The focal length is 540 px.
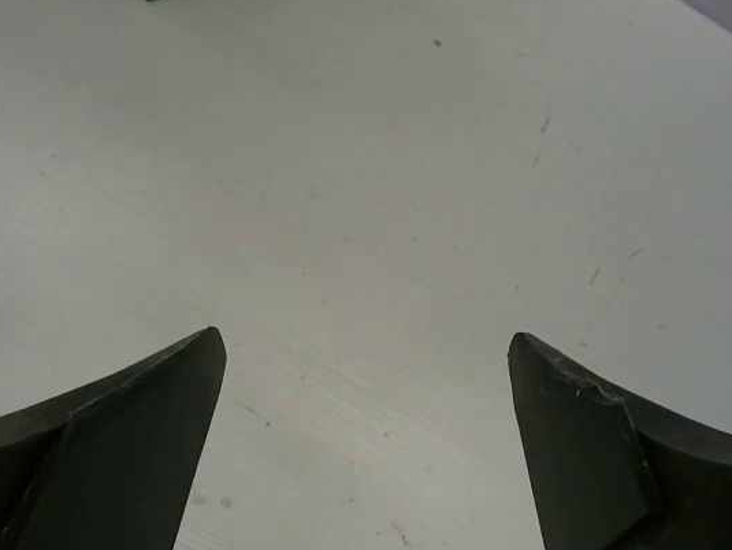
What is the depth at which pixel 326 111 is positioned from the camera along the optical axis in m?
0.403

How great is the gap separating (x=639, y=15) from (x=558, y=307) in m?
0.317

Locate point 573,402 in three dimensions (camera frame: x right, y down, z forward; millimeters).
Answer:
(39, 24, 98)

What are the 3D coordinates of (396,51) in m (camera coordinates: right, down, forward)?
(0.025, -0.180, 0.433)

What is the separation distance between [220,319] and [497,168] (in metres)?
0.232

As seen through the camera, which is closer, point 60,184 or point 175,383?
point 175,383

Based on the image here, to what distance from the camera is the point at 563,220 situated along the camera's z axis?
1.327ft

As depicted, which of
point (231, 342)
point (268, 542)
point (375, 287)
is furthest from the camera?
point (375, 287)

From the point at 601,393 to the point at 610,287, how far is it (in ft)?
1.071

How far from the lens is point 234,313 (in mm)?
341

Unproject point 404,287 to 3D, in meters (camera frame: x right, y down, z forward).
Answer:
(0.026, 0.009, 0.365)

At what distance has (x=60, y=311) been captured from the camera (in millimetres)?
325

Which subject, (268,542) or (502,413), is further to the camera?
(502,413)

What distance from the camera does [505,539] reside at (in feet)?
1.048

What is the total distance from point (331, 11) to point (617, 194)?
0.898 feet

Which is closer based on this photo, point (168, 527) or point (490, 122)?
point (168, 527)

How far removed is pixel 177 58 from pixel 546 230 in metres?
0.301

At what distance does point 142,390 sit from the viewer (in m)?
0.104

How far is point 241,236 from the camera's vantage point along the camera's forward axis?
35.9cm

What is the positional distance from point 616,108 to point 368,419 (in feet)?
1.109

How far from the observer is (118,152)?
365 mm

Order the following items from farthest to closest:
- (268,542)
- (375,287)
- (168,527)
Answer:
(375,287) > (268,542) > (168,527)

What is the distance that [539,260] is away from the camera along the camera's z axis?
38.9 centimetres
